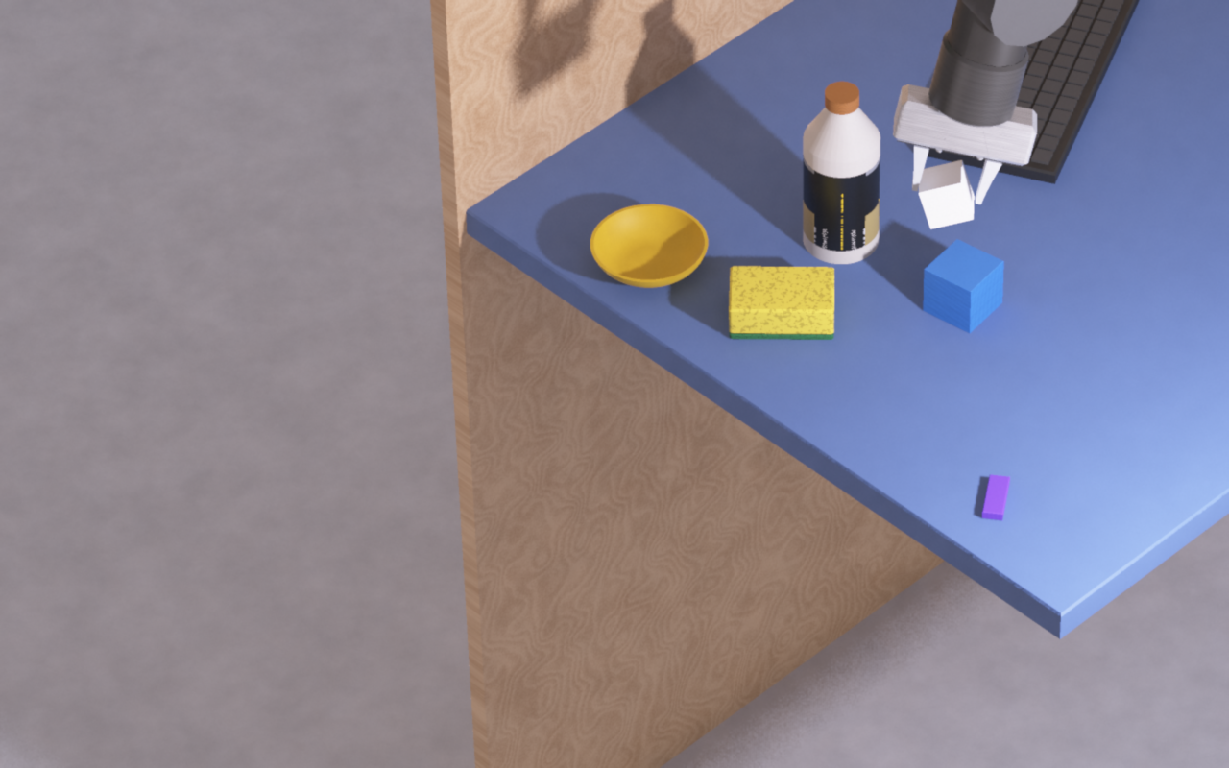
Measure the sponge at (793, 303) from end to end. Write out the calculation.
Real size ≈ 9.0 cm
Endpoints: (729, 303), (833, 303)
Size in the image = 833 - 729 = 104 px
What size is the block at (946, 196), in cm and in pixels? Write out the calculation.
Real size ≈ 4.9 cm
Endpoints: (939, 165), (953, 223)
Size in the image = √((953 - 939)² + (223 - 165)²) = 60 px
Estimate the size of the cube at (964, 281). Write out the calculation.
Real size ≈ 6.7 cm
Endpoints: (945, 320), (980, 251)
Size in the image = √((980 - 945)² + (320 - 251)²) = 77 px
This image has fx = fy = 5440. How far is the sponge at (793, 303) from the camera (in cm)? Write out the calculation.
Distance from the camera = focal length · real size / size in the image = 5440 · 9.0 / 104 = 470.8 cm
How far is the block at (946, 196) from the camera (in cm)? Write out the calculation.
Distance from the camera = focal length · real size / size in the image = 5440 · 4.9 / 60 = 444.3 cm
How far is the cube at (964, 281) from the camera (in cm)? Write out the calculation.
Distance from the camera = focal length · real size / size in the image = 5440 · 6.7 / 77 = 473.4 cm
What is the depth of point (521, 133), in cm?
484.8
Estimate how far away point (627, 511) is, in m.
5.280
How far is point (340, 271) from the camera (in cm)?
613.3
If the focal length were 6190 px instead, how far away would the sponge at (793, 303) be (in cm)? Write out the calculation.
Distance from the camera = focal length · real size / size in the image = 6190 · 9.0 / 104 = 535.7 cm
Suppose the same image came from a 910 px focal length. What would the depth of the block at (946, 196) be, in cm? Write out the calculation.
Distance from the camera = focal length · real size / size in the image = 910 · 4.9 / 60 = 74.3 cm
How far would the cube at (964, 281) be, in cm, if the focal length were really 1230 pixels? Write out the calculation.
Distance from the camera = focal length · real size / size in the image = 1230 · 6.7 / 77 = 107.0 cm
